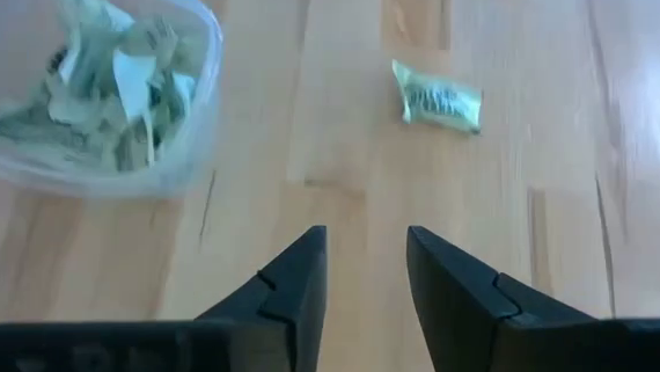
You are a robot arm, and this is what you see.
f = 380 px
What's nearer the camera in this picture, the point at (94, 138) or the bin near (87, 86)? It's the bin near (87, 86).
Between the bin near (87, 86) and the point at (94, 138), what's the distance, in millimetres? That's roughly 28 mm.
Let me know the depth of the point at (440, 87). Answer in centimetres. About 21.3 cm from the camera.
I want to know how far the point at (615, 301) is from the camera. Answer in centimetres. It's about 19.2 cm away.
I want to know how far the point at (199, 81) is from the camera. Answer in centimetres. Somewhere near 14.2 cm.
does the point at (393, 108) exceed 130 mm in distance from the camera yes
